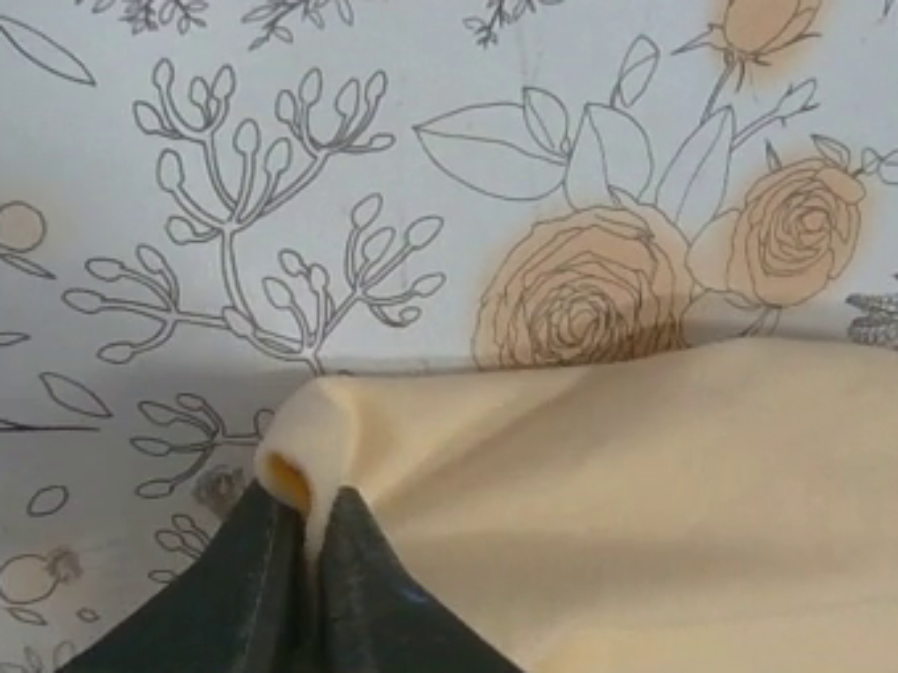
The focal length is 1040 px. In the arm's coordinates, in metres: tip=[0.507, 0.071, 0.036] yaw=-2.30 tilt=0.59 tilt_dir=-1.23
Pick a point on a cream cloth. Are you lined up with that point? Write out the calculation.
Cream cloth: pixel (756, 513)
Where the gripper would land: (307, 504)
Gap right in the image ~ 0.086 m
Gap up in the image ~ -0.018 m
Image right, in the arm's axes = (cos(yaw), sin(yaw)) = (cos(-2.30), sin(-2.30)) = (-0.666, -0.746)
Image up, in the arm's axes = (-sin(yaw), cos(yaw)) = (0.746, -0.666)
Move = gap right * image right + gap up * image up = 0.086 * (-0.666, -0.746) + (-0.018) * (0.746, -0.666) = (-0.071, -0.052) m
Target = tip + move = (0.507, 0.071) + (-0.071, -0.052) = (0.436, 0.019) m
Length of the move = sqrt((-0.071)**2 + (-0.052)**2) = 0.088 m
Lined up (within 0.02 m)? 0.088 >= 0.02, so no
